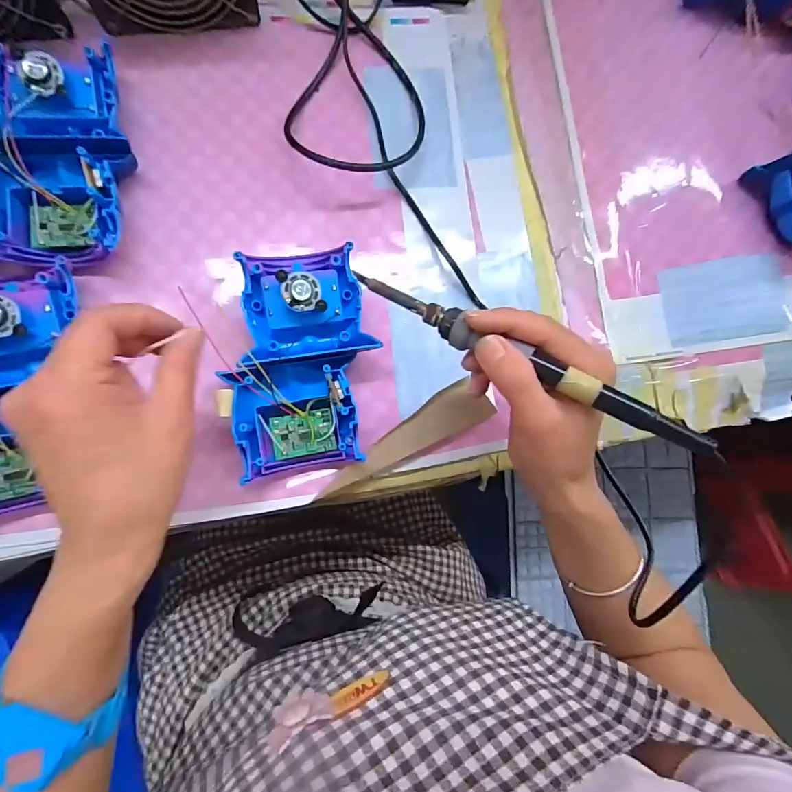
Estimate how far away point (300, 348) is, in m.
0.279
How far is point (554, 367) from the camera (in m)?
0.221
